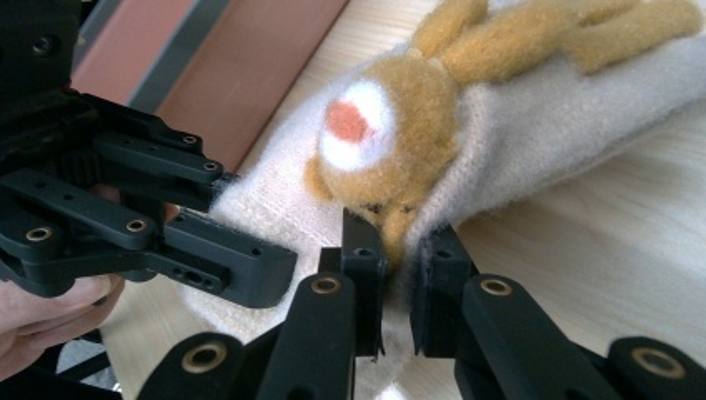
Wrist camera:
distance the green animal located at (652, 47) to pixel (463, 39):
Green animal not visible.
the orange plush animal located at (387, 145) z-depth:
88 millimetres.
